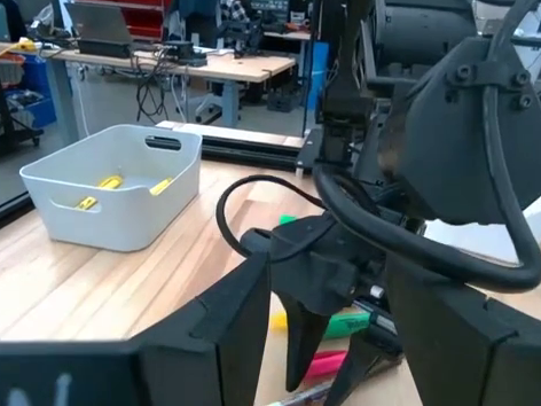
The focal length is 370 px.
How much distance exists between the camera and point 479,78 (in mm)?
120

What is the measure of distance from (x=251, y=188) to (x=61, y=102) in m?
2.59

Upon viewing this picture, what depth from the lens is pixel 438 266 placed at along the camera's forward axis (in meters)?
0.08

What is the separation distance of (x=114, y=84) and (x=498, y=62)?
14.423ft

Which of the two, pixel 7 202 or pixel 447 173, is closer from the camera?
pixel 447 173

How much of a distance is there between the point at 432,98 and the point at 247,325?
0.317ft

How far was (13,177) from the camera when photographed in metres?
2.51

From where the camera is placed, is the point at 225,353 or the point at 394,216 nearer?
the point at 225,353

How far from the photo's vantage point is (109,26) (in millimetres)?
2077

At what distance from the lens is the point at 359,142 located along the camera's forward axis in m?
0.62

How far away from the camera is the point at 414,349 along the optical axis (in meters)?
0.08

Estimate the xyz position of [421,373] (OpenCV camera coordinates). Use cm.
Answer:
(3.4, 3.9, 8.1)

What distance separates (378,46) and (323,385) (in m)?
0.24

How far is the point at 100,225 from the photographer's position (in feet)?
1.33

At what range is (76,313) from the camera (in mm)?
341

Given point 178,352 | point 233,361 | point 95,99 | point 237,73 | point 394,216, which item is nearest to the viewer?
point 178,352

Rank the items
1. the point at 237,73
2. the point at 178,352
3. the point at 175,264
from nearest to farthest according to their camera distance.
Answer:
the point at 178,352
the point at 175,264
the point at 237,73

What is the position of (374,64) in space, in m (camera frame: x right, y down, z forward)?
(0.061, -0.081, 0.214)

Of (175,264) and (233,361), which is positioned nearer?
(233,361)

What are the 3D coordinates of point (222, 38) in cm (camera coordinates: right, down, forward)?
(-30.4, -107.0, 244.3)

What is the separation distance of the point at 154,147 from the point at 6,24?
2.25m

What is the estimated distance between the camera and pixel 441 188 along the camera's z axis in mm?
123

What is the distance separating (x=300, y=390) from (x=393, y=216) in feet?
0.51
